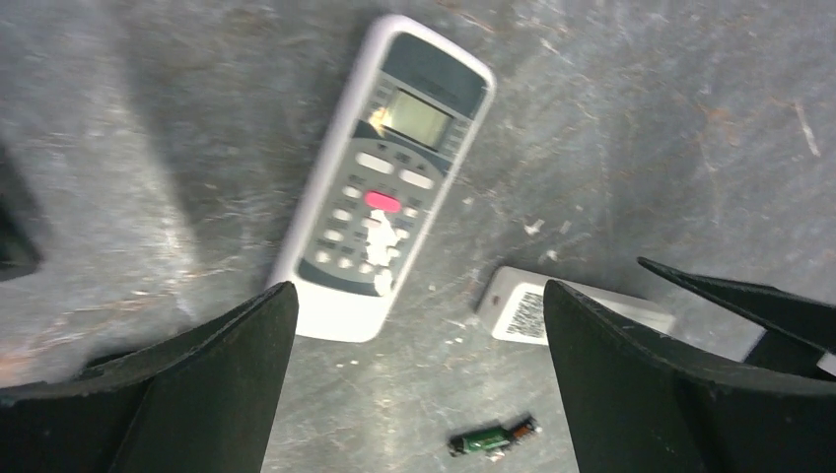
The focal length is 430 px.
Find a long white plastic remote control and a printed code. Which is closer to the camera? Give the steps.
Long white plastic remote control: at (416, 99), depth ≈ 15.8 cm
Printed code: at (526, 325), depth ≈ 22.9 cm
Comparison: 15.8 < 22.9
Answer: long white plastic remote control
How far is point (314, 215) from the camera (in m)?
0.16
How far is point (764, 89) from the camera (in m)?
0.26
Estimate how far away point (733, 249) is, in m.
0.32
